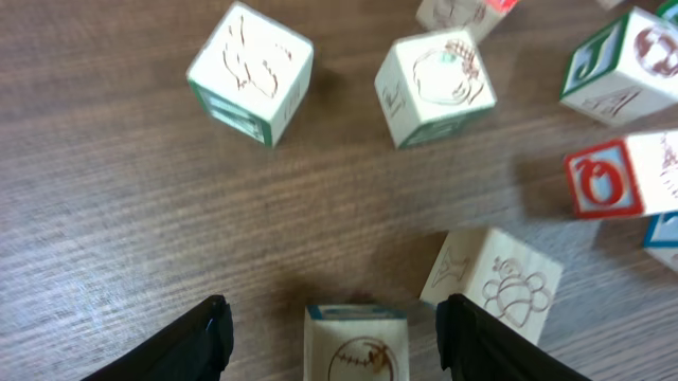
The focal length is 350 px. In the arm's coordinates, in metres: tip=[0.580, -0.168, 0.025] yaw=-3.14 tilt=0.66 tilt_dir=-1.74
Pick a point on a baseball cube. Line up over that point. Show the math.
Baseball cube: at (620, 86)
Spot straight below the gripper: (334, 310)
Offset right in the picture: about 0.113 m
Offset up in the picture: about 0.084 m
Picture right, in the arm's axes = (cos(yaw), sin(yaw)) = (cos(-3.14), sin(-3.14)) = (-1.000, -0.002)
Picture up, in the arm's axes = (-sin(yaw), cos(yaw)) = (0.002, -1.000)
Move = offset right * picture right + offset up * picture up = 0.113 * (-1.000, -0.002) + 0.084 * (0.002, -1.000) = (-0.113, -0.084) m
New position = tip + move = (0.580, -0.168) + (-0.113, -0.084) = (0.467, -0.252) m
Distance to move = sqrt((-0.113)^2 + (-0.084)^2) = 0.141 m
Lined up before the move (within 0.02 m)? 0.141 >= 0.02, so no
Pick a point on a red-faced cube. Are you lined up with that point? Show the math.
Red-faced cube: at (622, 173)
Spot straight below the gripper: (334, 310)
Offset right in the picture: about 0.107 m
Offset up in the picture: about 0.048 m
Picture right, in the arm's axes = (cos(yaw), sin(yaw)) = (cos(-3.14), sin(-3.14)) = (-1.000, -0.002)
Picture up, in the arm's axes = (-sin(yaw), cos(yaw)) = (0.002, -1.000)
Move = offset right * picture right + offset up * picture up = 0.107 * (-1.000, -0.002) + 0.048 * (0.002, -1.000) = (-0.107, -0.048) m
New position = tip + move = (0.580, -0.168) + (-0.107, -0.048) = (0.473, -0.216) m
Distance to move = sqrt((-0.107)^2 + (-0.048)^2) = 0.117 m
Lined up (within 0.02 m)? 0.117 >= 0.02, so no
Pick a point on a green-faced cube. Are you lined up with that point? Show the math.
Green-faced cube: at (431, 83)
Spot straight below the gripper: (334, 310)
Offset right in the picture: about 0.032 m
Offset up in the picture: about 0.074 m
Picture right, in the arm's axes = (cos(yaw), sin(yaw)) = (cos(-3.14), sin(-3.14)) = (-1.000, -0.002)
Picture up, in the arm's axes = (-sin(yaw), cos(yaw)) = (0.002, -1.000)
Move = offset right * picture right + offset up * picture up = 0.032 * (-1.000, -0.002) + 0.074 * (0.002, -1.000) = (-0.032, -0.074) m
New position = tip + move = (0.580, -0.168) + (-0.032, -0.074) = (0.548, -0.242) m
Distance to move = sqrt((-0.032)^2 + (-0.074)^2) = 0.081 m
Lined up (within 0.02 m)? 0.081 >= 0.02, so no
